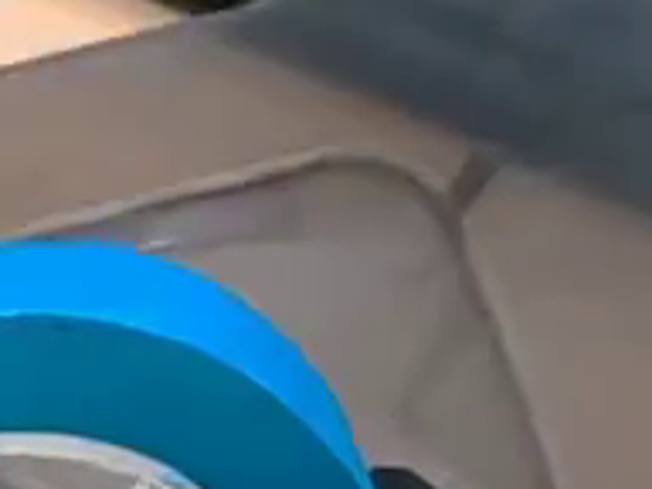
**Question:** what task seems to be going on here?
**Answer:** can't tell from this view

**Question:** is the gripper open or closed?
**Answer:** can't tell, the fingers aren't clearly in view

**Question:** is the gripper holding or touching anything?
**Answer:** i can't tell, since no gripper fingers are clearly visible in the photo.

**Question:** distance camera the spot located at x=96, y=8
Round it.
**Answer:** 23 cm

